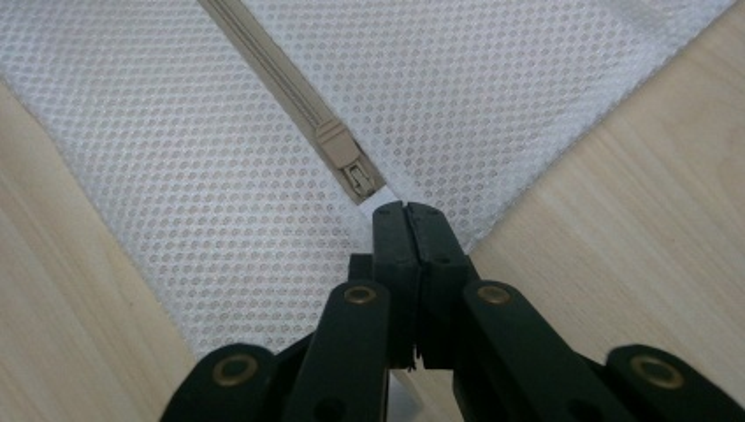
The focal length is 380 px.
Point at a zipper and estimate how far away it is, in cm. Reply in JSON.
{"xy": [324, 129], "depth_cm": 13.8}
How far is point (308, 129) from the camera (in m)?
0.138
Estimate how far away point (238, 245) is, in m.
0.130
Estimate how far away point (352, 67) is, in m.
0.142
